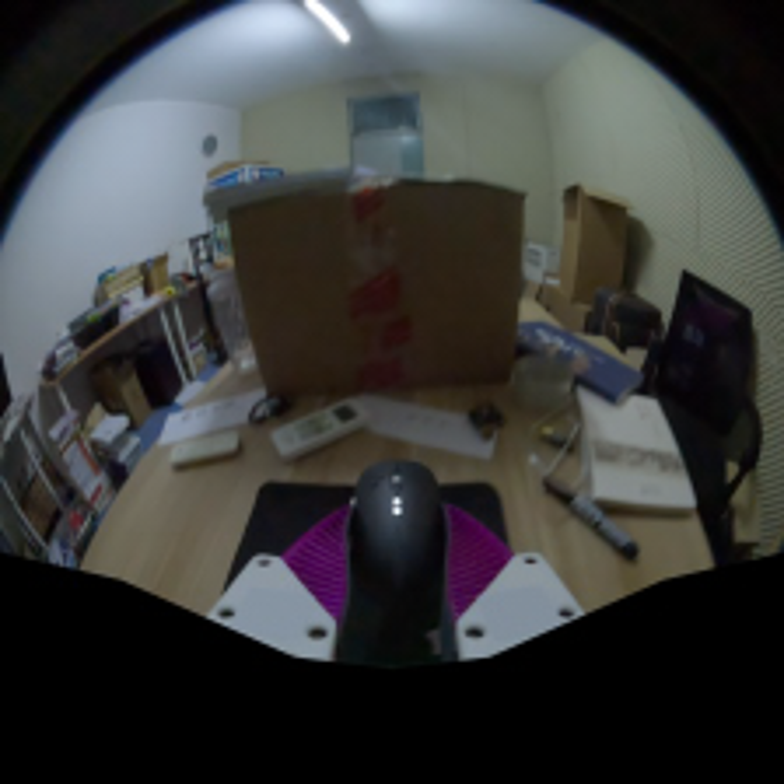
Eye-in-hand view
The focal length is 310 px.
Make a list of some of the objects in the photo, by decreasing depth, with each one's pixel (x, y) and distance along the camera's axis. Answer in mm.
- small white box: [540, 260]; 2629 mm
- blue box: [246, 173]; 2298 mm
- large cardboard box: [554, 299]; 1992 mm
- large cardboard box: [593, 243]; 1434 mm
- clear plastic bottle: [225, 306]; 480 mm
- white paper sheet: [183, 425]; 435 mm
- white paper sheet: [390, 418]; 425 mm
- large cardboard box: [397, 285]; 389 mm
- white remote control: [295, 439]; 372 mm
- white remote control: [218, 446]; 372 mm
- white book: [631, 456]; 290 mm
- black mouse pad: [281, 512]; 288 mm
- black marker pen: [586, 509]; 248 mm

